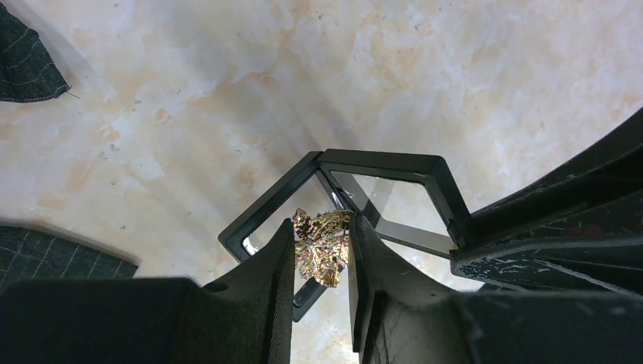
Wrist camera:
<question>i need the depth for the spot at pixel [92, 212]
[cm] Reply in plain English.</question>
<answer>The distance from the camera to the spot at pixel [92, 212] is 17.9 cm.</answer>
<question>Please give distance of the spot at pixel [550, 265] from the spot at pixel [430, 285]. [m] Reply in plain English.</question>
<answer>The real-world distance between the spot at pixel [550, 265] and the spot at pixel [430, 285] is approximately 0.078 m.</answer>
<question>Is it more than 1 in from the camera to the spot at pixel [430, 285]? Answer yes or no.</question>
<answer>Yes</answer>
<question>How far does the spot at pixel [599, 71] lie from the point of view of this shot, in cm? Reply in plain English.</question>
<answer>The distance between the lens and the spot at pixel [599, 71] is 30.9 cm.</answer>
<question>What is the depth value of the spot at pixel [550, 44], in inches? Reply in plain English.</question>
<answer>The spot at pixel [550, 44] is at a depth of 11.1 in.</answer>
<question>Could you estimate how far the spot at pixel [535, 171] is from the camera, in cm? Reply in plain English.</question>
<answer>The distance from the camera to the spot at pixel [535, 171] is 29.8 cm.</answer>
